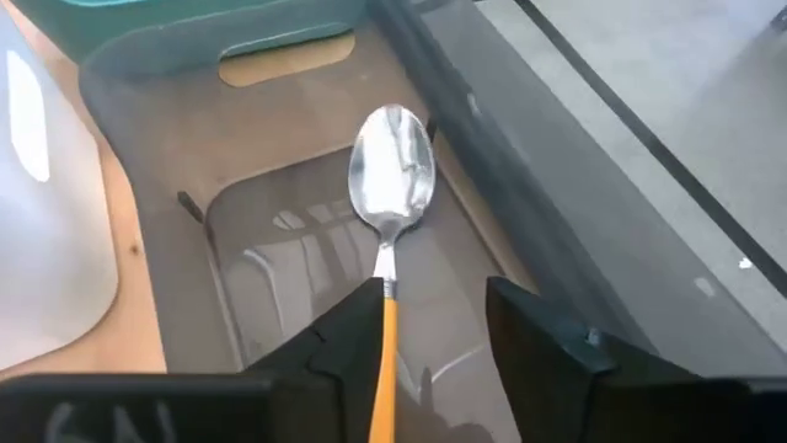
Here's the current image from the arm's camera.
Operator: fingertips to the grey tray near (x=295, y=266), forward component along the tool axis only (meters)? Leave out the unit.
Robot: 0.065
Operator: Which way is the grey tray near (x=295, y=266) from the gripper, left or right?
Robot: left
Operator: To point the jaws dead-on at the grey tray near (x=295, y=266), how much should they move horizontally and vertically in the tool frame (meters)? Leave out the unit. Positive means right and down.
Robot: (-0.055, 0.025)
